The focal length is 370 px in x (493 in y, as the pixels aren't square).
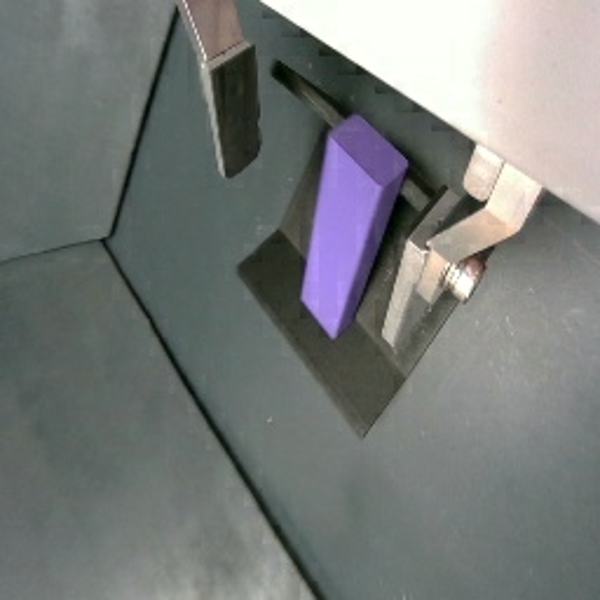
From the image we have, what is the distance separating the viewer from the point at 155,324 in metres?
0.368

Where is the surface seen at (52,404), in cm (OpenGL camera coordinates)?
(-22.3, -7.3, -33.5)

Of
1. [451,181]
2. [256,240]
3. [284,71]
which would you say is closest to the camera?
[284,71]

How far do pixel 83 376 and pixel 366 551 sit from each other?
277 millimetres

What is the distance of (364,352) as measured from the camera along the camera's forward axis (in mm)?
234

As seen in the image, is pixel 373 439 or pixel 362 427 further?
pixel 373 439

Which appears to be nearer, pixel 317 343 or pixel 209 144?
pixel 317 343

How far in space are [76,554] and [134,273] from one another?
0.196 meters

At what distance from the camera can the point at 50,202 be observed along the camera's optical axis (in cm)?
36.8

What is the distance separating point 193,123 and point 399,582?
1.031 feet

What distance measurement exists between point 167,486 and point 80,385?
0.376 feet

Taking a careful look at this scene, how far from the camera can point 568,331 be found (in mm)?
188

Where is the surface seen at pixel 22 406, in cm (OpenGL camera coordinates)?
(-25.1, -7.4, -33.6)

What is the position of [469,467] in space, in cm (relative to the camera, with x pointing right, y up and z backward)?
(10.7, -7.6, -21.9)

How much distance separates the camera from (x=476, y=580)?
0.222 m

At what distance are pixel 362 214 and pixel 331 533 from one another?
0.196 metres

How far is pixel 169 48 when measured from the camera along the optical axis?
0.324 m

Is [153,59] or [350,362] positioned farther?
[153,59]

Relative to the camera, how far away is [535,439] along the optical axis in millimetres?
200

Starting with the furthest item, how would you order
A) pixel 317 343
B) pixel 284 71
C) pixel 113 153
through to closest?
pixel 113 153, pixel 317 343, pixel 284 71

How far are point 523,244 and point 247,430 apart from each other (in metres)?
0.228

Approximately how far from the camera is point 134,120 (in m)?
0.341

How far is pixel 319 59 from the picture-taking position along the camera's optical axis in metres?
0.249
